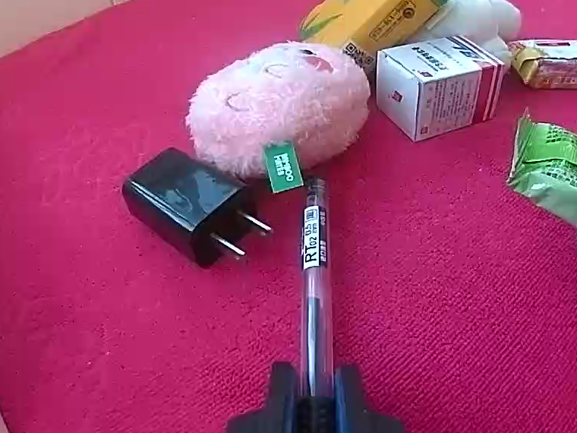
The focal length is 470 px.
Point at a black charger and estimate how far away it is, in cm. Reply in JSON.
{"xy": [203, 210], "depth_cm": 15.0}
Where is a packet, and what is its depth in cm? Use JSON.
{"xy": [557, 169], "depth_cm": 13.1}
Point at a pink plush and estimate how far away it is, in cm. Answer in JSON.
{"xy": [301, 94], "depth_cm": 15.9}
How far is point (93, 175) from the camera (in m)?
0.197
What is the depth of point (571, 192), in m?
0.128
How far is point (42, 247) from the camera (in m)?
0.170
